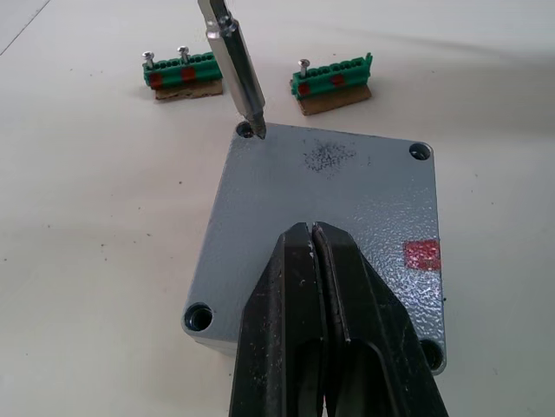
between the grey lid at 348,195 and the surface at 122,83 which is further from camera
Farther: the surface at 122,83
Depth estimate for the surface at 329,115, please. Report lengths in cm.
19.7 cm.
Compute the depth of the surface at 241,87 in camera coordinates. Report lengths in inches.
Around 3.6 in.
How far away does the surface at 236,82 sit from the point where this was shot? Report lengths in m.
Estimated at 0.089 m.
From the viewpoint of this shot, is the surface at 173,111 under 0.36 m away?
Yep
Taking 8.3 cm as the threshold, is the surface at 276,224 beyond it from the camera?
Yep
